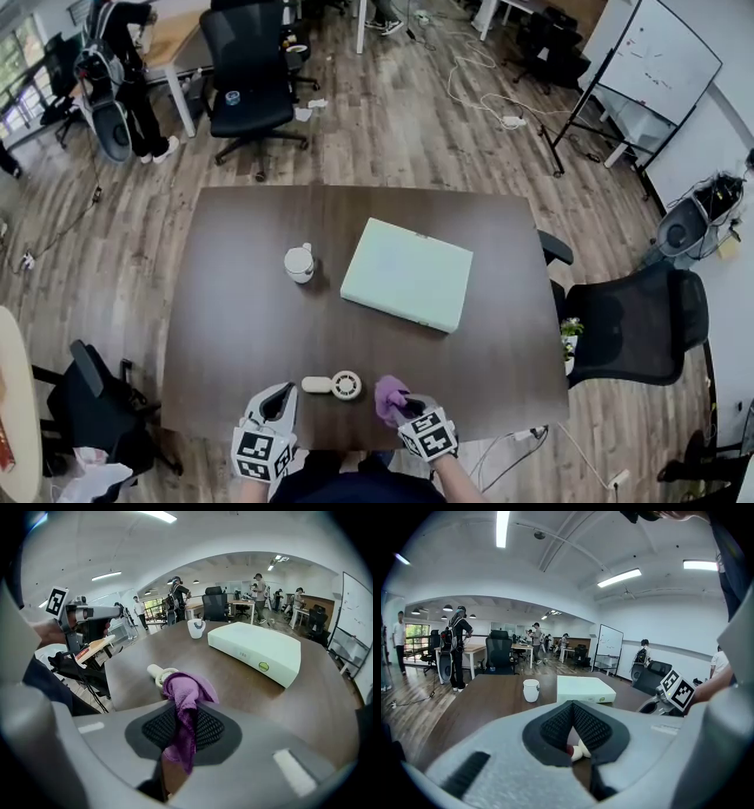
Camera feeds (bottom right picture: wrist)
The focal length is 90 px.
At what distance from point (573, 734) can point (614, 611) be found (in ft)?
13.523

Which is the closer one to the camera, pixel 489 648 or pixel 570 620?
pixel 489 648

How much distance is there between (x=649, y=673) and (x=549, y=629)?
5640 millimetres

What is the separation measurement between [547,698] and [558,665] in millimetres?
3449

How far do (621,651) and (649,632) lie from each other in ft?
4.008

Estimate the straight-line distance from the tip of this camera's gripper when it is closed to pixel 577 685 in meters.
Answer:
0.404

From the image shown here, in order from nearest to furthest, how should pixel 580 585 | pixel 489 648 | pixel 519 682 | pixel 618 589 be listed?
pixel 519 682
pixel 489 648
pixel 618 589
pixel 580 585

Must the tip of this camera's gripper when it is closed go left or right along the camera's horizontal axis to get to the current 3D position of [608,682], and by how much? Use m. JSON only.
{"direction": "right", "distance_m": 0.335}

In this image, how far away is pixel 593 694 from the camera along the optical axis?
42.0 cm

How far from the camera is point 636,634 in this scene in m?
2.561

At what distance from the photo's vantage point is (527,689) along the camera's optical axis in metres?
0.354

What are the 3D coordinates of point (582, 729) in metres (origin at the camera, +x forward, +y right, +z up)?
(0.084, 0.013, -0.083)

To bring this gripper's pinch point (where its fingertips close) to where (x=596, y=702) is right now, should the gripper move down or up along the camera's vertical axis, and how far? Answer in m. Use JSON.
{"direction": "down", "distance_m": 0.185}

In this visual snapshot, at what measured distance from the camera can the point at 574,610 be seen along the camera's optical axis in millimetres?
3152

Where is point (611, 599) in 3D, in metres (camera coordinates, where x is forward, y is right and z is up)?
(3.049, 1.678, 2.401)

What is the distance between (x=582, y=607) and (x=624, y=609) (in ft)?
5.501

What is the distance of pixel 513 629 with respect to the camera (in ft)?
14.604

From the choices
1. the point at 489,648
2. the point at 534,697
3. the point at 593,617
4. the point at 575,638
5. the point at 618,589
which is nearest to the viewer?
the point at 534,697

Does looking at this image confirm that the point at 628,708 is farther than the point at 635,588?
No

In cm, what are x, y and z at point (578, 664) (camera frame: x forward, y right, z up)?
(417.8, 36.2, -34.3)

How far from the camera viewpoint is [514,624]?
4.389 meters

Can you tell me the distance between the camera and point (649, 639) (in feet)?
7.295

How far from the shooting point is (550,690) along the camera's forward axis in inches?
20.30

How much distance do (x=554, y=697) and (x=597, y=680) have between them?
0.336m

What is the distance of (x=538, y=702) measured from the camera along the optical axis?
1.269 feet

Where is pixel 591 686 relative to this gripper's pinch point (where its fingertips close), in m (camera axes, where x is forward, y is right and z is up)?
(0.397, 0.114, -0.120)

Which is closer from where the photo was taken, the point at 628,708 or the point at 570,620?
the point at 628,708
